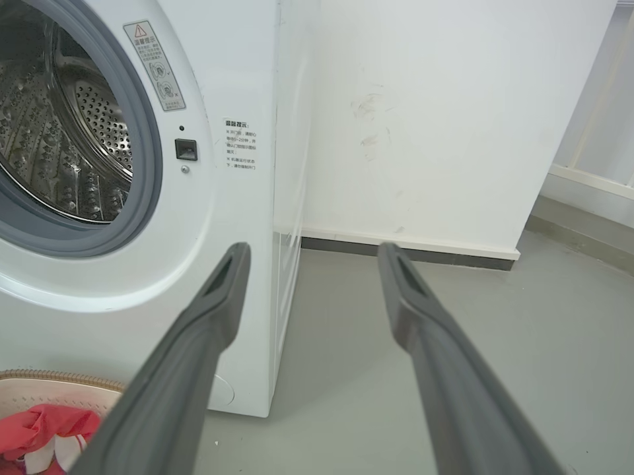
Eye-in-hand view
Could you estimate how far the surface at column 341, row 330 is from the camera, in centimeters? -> Estimated at 78.5 cm.
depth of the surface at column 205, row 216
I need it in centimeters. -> Around 37.9 cm.
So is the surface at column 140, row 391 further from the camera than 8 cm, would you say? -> No
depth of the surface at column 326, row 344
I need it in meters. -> It's about 0.745 m away.
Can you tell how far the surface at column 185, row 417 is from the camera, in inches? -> About 2.5 in from the camera.
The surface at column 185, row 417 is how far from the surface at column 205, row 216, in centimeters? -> 33.8 cm or so.
